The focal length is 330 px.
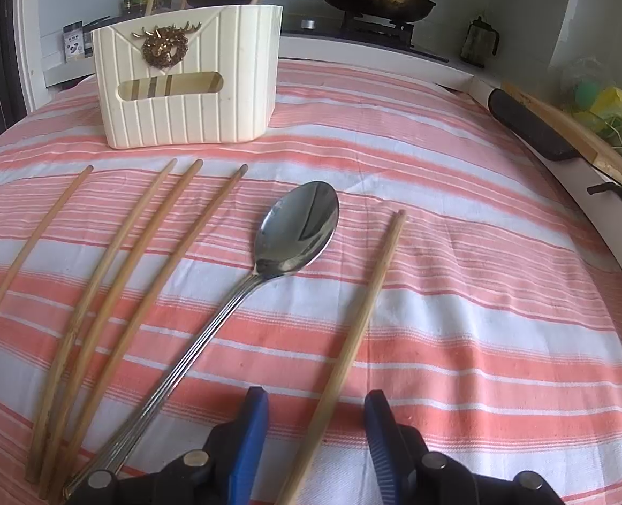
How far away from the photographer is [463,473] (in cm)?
6.0

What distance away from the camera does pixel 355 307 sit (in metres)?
0.156

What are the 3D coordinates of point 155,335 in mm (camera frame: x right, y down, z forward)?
(-70, 35, 133)

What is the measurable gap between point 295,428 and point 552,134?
454mm

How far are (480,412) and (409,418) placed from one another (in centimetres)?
3.5

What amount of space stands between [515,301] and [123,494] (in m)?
0.210

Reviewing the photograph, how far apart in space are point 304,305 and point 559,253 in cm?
22.3

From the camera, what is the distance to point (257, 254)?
0.170 m

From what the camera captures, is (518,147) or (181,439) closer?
(181,439)

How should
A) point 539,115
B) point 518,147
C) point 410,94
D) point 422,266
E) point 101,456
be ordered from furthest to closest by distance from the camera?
point 410,94 → point 518,147 → point 539,115 → point 422,266 → point 101,456

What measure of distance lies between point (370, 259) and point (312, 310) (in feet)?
0.160

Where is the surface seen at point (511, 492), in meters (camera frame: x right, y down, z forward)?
(0.050, 0.056, 0.053)

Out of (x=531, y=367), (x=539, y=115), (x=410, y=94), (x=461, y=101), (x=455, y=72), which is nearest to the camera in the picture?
(x=531, y=367)

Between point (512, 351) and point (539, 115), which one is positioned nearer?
point (512, 351)

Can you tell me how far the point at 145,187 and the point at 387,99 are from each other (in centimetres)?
35.8

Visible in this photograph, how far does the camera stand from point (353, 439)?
4.29 inches

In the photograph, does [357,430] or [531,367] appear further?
[531,367]

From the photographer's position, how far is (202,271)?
0.536ft

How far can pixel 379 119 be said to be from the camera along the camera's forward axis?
0.343m

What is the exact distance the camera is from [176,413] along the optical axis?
0.356ft

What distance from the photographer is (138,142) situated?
0.264m

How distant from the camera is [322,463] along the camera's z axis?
0.101 m

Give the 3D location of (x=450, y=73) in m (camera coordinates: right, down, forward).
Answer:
(0.287, -0.395, 0.582)
